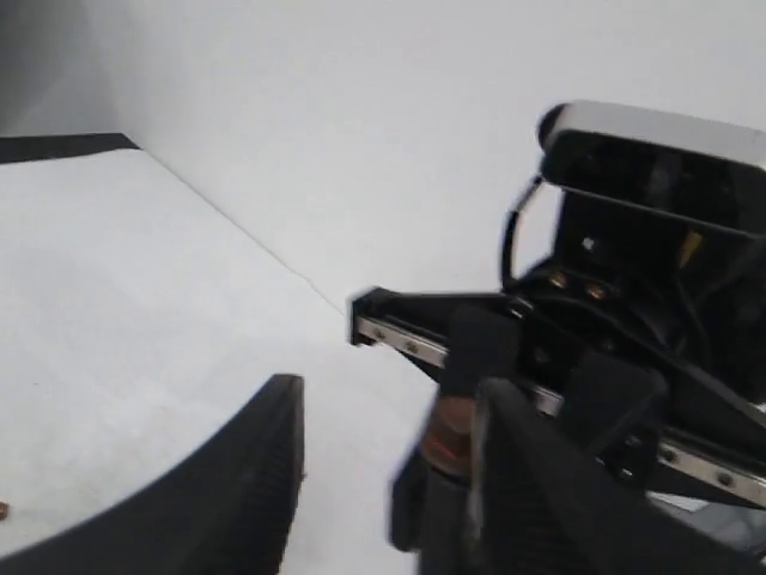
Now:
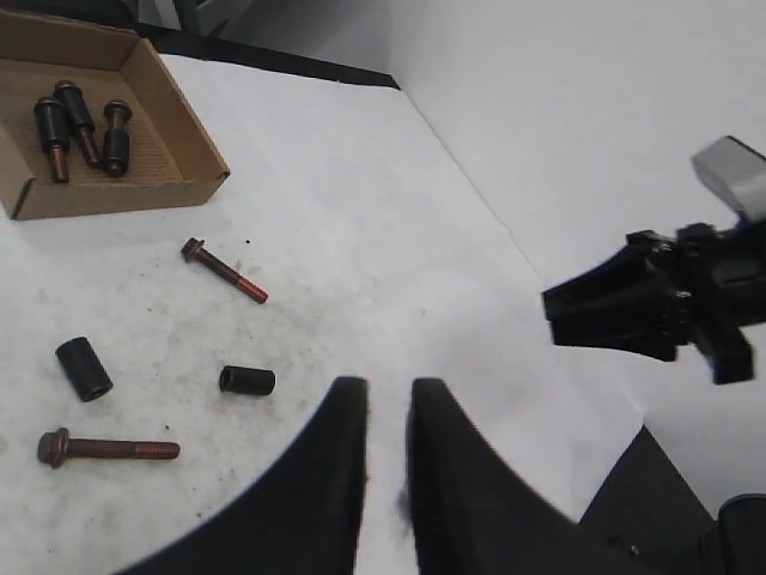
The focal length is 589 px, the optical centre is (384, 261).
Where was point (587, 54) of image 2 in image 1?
[334, 82]
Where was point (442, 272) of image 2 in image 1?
[245, 358]
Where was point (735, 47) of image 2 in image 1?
[472, 56]
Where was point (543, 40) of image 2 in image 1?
[286, 72]
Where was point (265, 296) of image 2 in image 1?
[3, 512]
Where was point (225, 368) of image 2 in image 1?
out of view
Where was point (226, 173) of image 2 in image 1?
out of view
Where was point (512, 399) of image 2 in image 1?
[361, 479]
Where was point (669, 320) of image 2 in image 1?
moved
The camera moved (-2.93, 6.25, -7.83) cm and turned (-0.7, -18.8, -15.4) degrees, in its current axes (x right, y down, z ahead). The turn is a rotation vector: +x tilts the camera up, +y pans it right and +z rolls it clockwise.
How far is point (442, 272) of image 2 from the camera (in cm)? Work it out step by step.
Match in image 1: (245, 358)
Lens distortion: small
Without the rotation = (245, 358) rotated by (0.7, 18.8, 15.4) degrees = (420, 334)
Shift in y = 334 − 272 = 62 px
Pixels from centre = 334 − 261 = 73 px
Depth = (focal length × move down − pixels from centre × move ahead) ÷ shift = (589 × 6.25 − 73 × (-7.83)) ÷ 62 = (3681.25 − (-571.59)) ÷ 62 = 4252.84 ÷ 62 = 68.6 cm
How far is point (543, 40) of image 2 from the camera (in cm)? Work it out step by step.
Match in image 1: (286, 72)
Lens distortion: small
Without the rotation = (286, 72) rotated by (0.7, 18.8, 15.4) degrees = (535, 68)
Shift in y = 68 − 40 = 28 px
Pixels from centre = 68 − 261 = -193 px
Depth = (focal length × move down − pixels from centre × move ahead) ÷ shift = (589 × 6.25 − (-193) × (-7.83)) ÷ 28 = (3681.25 − 1511.19) ÷ 28 = 2170.06 ÷ 28 = 77.5 cm
